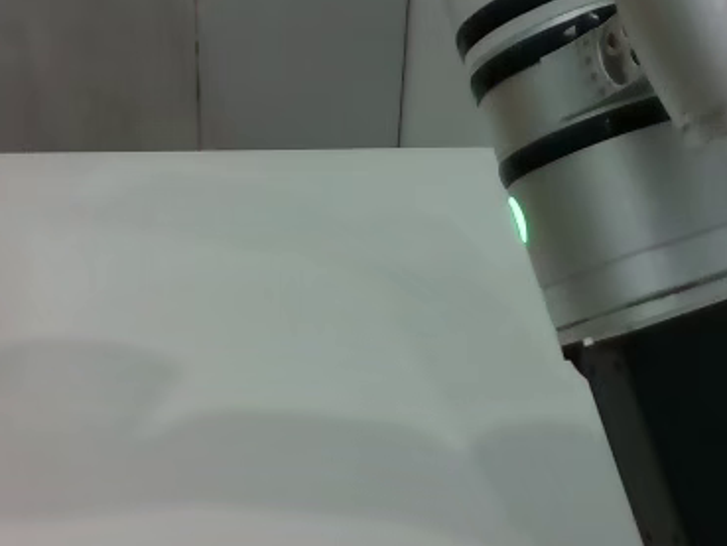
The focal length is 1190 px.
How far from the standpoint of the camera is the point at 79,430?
1.553 ft

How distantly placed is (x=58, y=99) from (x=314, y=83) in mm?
360

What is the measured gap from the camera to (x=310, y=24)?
1742mm

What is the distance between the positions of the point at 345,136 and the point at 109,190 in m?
1.22

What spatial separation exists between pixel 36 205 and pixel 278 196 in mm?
127

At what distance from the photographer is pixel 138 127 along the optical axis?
67.08 inches

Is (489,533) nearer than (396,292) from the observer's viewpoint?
Yes

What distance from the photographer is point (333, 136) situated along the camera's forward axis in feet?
6.07

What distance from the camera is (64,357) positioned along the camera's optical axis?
0.52 m

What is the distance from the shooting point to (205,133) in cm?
174.2

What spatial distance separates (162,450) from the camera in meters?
0.47

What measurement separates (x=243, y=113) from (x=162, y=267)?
1.18 meters

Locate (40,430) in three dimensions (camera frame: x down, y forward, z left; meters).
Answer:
(0.061, 0.472, 0.124)

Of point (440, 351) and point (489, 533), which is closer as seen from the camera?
point (489, 533)

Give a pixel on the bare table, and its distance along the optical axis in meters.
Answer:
(174, 481), 0.448 meters

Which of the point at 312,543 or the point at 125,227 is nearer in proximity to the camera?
the point at 312,543

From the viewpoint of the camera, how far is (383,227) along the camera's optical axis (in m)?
0.65

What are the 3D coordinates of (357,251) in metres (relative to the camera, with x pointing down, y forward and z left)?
(-0.011, 0.620, 0.003)
